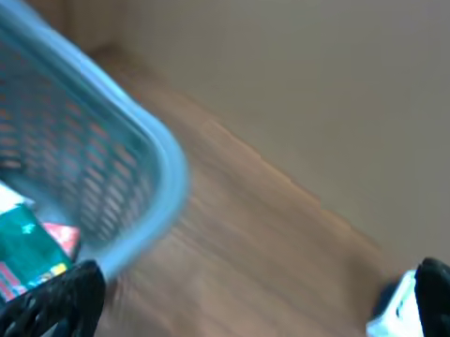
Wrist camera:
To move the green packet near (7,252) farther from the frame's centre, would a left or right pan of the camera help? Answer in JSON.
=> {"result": "right"}
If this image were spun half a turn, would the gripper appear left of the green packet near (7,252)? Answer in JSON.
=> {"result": "yes"}
